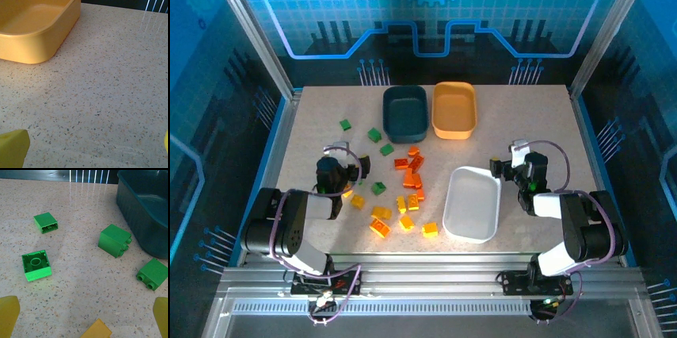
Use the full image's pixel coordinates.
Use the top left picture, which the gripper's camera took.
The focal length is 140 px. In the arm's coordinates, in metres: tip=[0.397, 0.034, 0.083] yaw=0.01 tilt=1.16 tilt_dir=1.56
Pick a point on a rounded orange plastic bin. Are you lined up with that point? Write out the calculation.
Rounded orange plastic bin: pixel (34, 45)
Where the gripper would land if it went straight down: (92, 160)
Error right in the picture ≈ -0.087 m
Error up in the picture ≈ 0.137 m
Picture right, in the arm's axes = (cos(yaw), sin(yaw)) = (cos(0.01), sin(0.01)) = (1.000, 0.010)
Picture up, in the arm's axes = (-sin(yaw), cos(yaw)) = (-0.010, 1.000)
Move = error right × picture right + error up × picture up = -0.087 × (1.000, 0.010) + 0.137 × (-0.010, 1.000) = (-0.088, 0.136) m
New position = tip + move = (0.397, 0.034) + (-0.088, 0.136) = (0.309, 0.170) m
Distance to move = √((-0.088)² + 0.136²) = 0.162 m
Lined up (within 0.02 m)? 0.162 ≥ 0.02, so no
